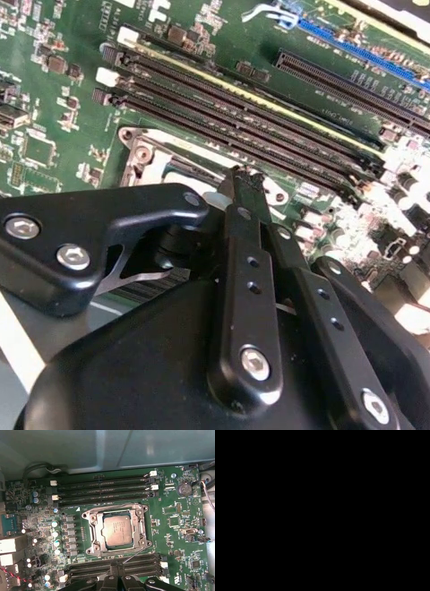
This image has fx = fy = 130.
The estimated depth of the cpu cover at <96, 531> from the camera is 19.7 cm.
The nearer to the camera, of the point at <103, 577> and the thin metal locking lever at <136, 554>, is the point at <103, 577>.
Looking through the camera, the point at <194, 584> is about 20.4 cm away.
